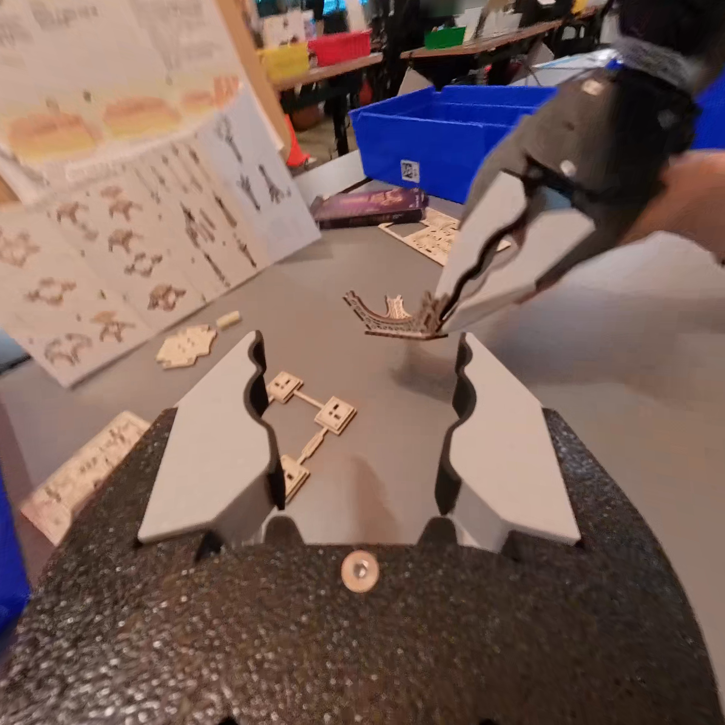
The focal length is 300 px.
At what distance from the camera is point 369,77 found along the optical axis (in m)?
4.511

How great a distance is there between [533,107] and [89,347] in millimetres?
702

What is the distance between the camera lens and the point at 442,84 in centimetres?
280.1

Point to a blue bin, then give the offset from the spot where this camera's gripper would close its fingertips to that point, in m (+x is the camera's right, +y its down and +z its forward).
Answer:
(443,133), offset (0.111, -0.300, 0.265)

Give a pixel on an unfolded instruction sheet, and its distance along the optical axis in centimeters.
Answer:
(129, 219), 33.1 centimeters

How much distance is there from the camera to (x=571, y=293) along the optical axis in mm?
303

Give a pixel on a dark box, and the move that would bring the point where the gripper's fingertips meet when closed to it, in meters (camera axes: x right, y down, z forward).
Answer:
[369,205], offset (0.010, -0.223, 0.309)

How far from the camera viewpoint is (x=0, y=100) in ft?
0.952

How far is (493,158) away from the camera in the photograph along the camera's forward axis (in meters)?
0.187

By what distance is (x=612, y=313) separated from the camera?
278mm

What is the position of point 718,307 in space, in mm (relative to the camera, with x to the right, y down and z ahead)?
(311, -48, 266)

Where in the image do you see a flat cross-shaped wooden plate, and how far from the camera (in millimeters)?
(186, 345), 324 millimeters

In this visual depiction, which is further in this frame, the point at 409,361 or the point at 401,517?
the point at 409,361

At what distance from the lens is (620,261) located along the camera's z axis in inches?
12.82

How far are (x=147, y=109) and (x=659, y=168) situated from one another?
1.557ft

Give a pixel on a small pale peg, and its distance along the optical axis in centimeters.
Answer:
(228, 320), 33.7 centimeters

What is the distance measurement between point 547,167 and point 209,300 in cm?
35.9

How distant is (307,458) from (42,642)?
180 mm

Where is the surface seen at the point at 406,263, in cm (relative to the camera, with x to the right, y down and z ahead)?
(5.5, -12.3, 37.8)

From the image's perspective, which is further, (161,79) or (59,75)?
(161,79)

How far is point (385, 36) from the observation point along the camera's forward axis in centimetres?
319.2

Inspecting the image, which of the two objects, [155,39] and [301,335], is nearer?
[301,335]
